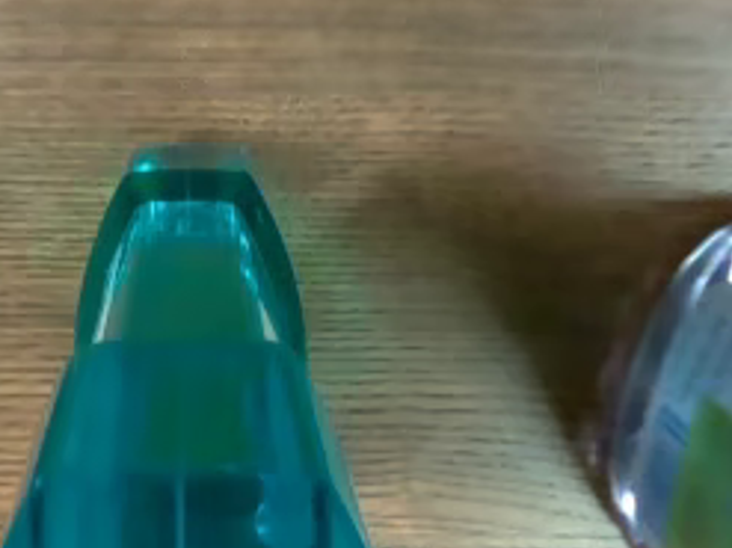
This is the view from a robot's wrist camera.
(1) Quick one: depth of the point at 143,102? Round it.
Solution: 19 centimeters from the camera.
(2) From the camera, how far is the point at 454,505? Round it.
Solution: Approximately 23 centimeters.
(3) how far is the point at 143,102 from the point at 321,208 in real life
Round it.
Solution: Roughly 4 centimeters in a straight line.
(4) Depth reading at the point at 389,463? Round it.
Solution: Roughly 22 centimeters from the viewpoint.
(5) In the actual world, the point at 454,505 is how far from the point at 443,342? Round it.
Solution: That's roughly 4 centimeters.
(6) Tell me the distance from the viewpoint to the point at 321,208. Round it.
Solution: I'd estimate 20 centimeters.
(7) Compute the norm of the vector from the point at 428,392 to the point at 389,463. Round it.
Solution: About 2 centimeters apart.
